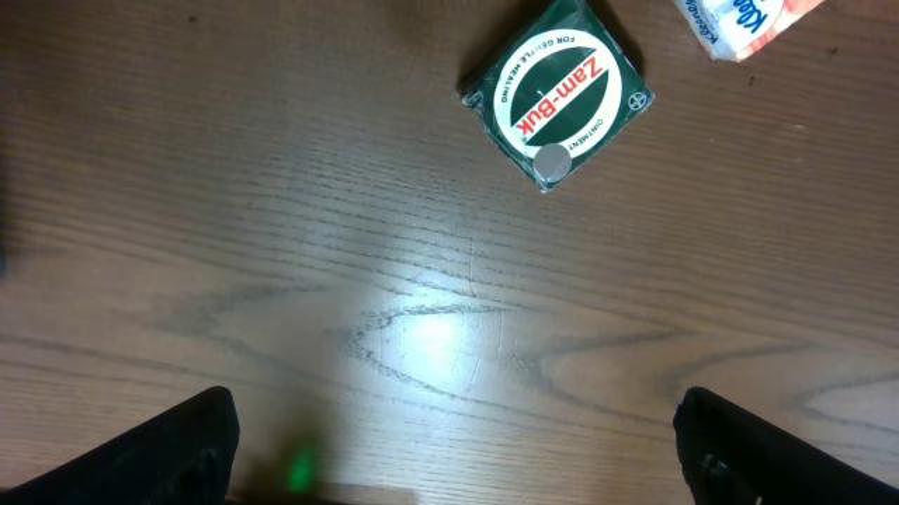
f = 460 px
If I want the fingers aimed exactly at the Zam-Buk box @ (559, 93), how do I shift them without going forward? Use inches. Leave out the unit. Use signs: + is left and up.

(-1.8, 1.9)

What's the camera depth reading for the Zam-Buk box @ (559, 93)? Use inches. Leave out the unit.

7.7

